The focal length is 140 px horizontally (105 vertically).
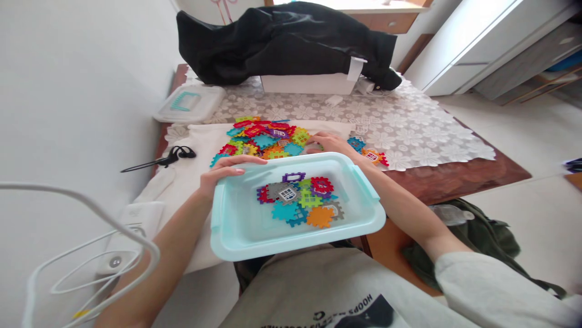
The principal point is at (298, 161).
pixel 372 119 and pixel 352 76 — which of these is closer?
pixel 352 76

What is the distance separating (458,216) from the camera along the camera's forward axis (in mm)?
450

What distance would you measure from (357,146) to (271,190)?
0.296 meters

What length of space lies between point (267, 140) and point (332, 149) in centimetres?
17.6

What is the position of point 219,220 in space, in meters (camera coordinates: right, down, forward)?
(-0.109, 0.109, 0.199)

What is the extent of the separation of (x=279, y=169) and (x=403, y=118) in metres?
0.525

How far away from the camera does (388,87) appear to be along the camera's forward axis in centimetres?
59.4

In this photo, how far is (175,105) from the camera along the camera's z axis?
0.482 metres

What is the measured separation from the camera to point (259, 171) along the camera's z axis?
0.283m

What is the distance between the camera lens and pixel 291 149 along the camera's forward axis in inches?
15.98

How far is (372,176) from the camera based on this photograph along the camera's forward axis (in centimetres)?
31.5

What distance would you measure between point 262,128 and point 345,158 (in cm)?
24.7

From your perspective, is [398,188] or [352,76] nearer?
[398,188]

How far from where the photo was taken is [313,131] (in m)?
0.444

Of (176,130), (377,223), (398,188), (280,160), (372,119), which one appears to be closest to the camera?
(377,223)

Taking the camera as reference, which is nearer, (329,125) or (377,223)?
(377,223)

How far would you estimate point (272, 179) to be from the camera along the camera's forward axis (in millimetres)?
331

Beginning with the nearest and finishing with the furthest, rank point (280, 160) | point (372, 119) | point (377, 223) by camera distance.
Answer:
point (377, 223), point (280, 160), point (372, 119)

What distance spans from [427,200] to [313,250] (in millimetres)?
374

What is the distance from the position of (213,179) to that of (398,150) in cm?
49.7

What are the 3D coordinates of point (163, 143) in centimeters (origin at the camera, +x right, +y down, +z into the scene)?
(-40.3, -7.2, 42.8)

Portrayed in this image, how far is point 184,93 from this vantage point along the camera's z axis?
513 millimetres

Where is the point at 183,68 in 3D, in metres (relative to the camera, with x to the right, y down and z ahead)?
(-0.507, -0.544, 0.635)
